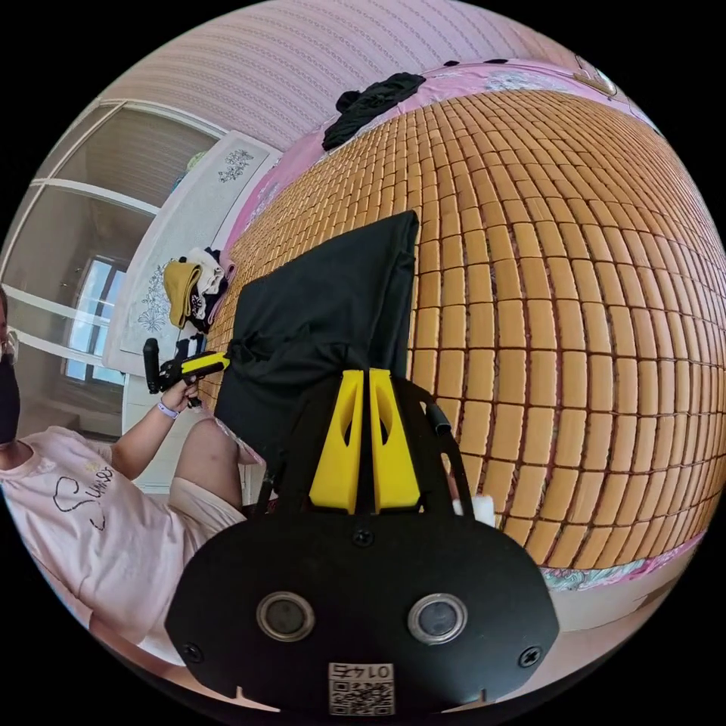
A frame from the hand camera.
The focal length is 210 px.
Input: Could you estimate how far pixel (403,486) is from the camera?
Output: 6.1 cm.
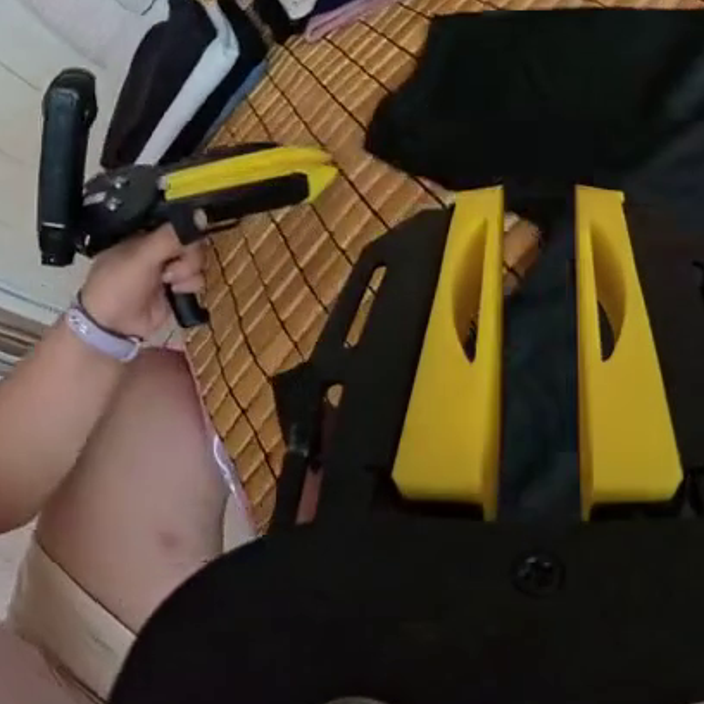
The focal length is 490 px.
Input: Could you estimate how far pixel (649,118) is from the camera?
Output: 20.3 cm.
